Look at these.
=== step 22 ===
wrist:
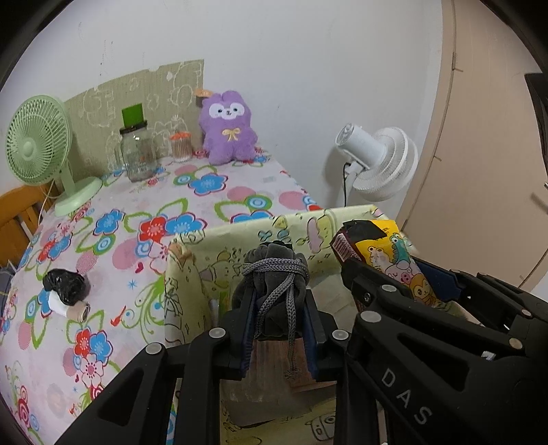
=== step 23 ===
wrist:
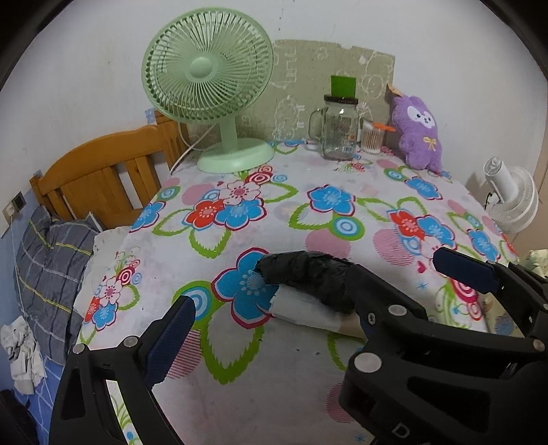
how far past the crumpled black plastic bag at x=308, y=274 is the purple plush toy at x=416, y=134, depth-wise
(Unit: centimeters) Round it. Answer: 20 centimeters.
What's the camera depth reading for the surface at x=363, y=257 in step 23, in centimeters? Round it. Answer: 22 centimeters.
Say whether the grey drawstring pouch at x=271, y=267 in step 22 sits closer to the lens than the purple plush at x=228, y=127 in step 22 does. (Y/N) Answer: Y.
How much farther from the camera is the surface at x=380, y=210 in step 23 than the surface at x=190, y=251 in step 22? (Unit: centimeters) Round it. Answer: 13 centimeters.
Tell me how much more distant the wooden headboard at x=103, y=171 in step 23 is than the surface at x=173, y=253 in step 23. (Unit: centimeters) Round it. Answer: 26 centimeters.
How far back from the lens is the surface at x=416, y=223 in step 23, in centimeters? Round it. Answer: 26 centimeters.
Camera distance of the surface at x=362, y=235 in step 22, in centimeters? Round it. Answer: 12 centimeters.
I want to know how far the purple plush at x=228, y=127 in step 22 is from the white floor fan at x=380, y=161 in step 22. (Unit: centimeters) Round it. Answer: 47 centimeters.
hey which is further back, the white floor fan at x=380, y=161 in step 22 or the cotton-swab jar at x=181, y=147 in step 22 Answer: The white floor fan.
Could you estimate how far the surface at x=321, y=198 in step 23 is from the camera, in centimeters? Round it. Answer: 31 centimeters.
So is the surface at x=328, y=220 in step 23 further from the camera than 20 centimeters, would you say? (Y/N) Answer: Y.
